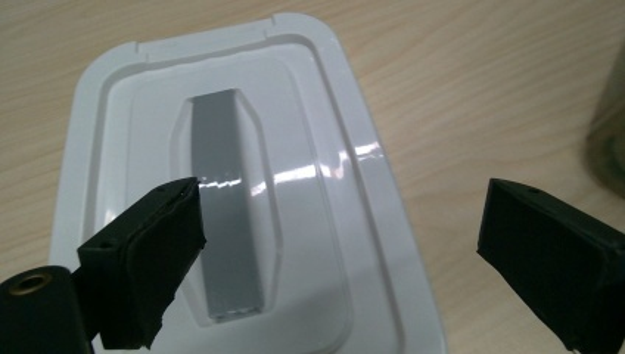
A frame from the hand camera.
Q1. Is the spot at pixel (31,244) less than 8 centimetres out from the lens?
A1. No

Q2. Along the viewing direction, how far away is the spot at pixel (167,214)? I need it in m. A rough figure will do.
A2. Approximately 0.08 metres

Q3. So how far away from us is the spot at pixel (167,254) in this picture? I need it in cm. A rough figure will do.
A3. Approximately 8 centimetres

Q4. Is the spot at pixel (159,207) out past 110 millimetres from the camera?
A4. No

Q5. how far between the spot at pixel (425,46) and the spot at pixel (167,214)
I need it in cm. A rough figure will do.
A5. Approximately 20 centimetres

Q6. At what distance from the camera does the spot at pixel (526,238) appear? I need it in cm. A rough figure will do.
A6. Approximately 8 centimetres

